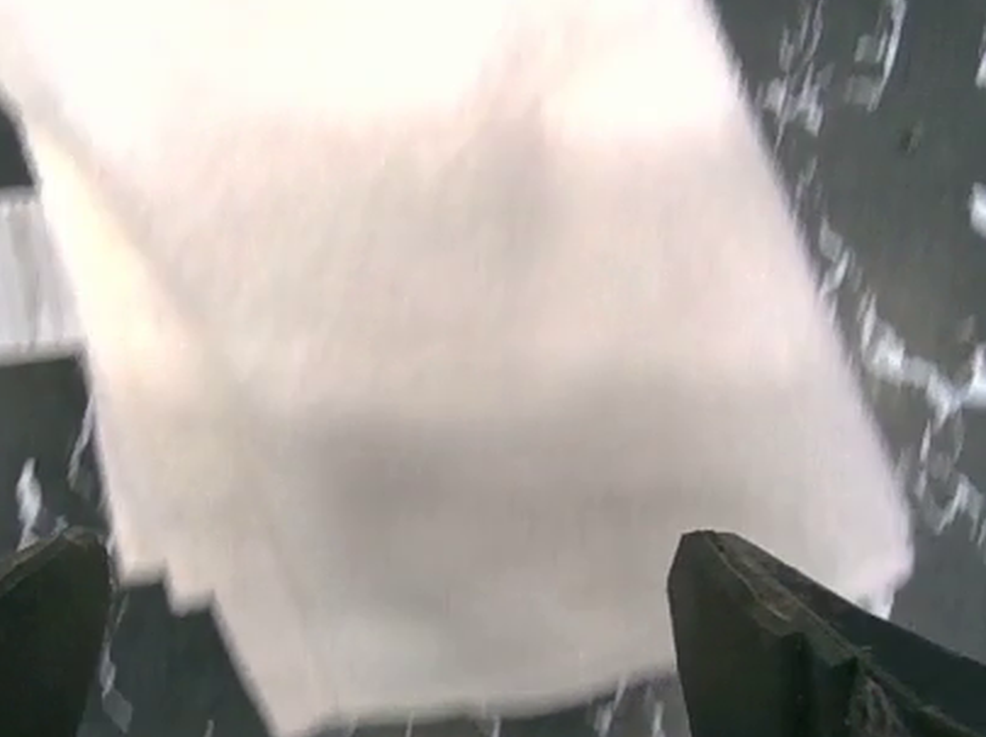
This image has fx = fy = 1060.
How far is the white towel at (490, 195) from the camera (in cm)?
19.1
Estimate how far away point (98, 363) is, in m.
0.201
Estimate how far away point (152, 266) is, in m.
0.187
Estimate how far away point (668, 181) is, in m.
0.173
